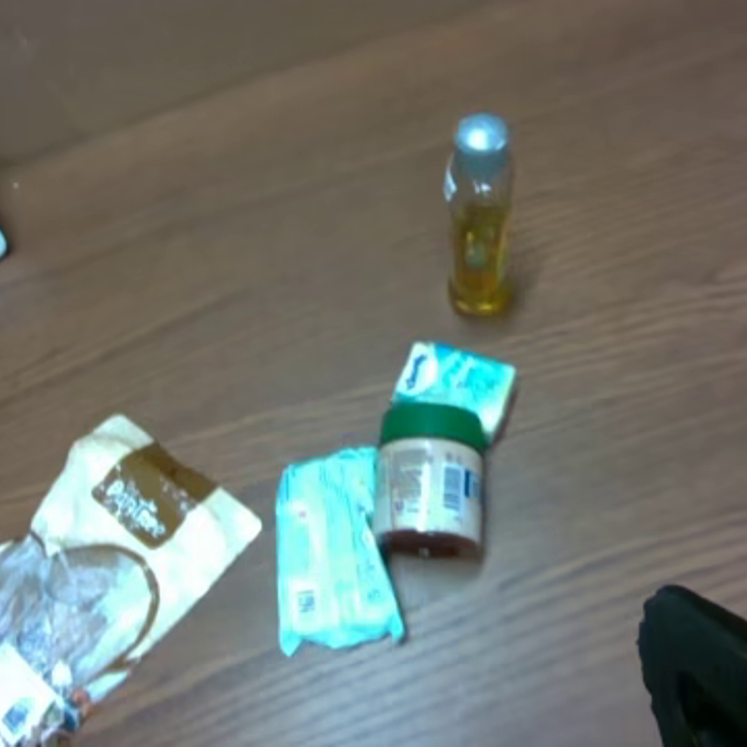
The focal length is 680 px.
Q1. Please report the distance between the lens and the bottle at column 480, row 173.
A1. The bottle at column 480, row 173 sits about 39.6cm away.

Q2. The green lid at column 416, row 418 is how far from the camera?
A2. Somewhere near 41.9cm.

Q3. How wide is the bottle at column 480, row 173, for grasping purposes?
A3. I'd put it at 3.6cm.

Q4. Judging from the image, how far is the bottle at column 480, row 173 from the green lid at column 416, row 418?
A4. My estimate is 15.2cm.

